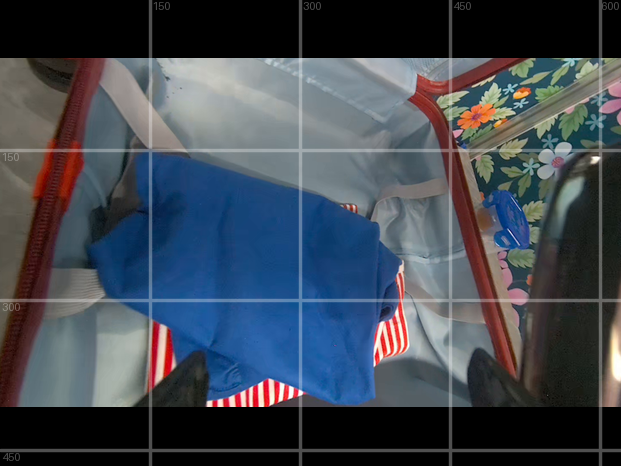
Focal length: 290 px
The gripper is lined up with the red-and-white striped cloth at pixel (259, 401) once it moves 7.0 cm left and 16.4 cm down.
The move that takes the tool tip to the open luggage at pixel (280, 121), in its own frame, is 7.9 cm left, 0.7 cm up and 33.0 cm forward.
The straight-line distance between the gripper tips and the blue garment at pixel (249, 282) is 15.3 cm.
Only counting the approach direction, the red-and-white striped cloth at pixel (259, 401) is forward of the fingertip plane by 8.8 cm.
